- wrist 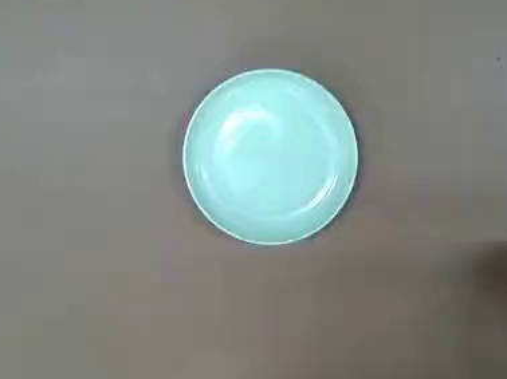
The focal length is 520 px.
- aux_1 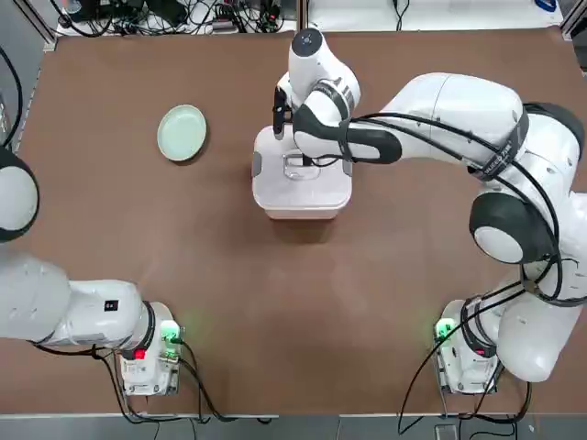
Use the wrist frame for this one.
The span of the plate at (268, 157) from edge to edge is 8 in.
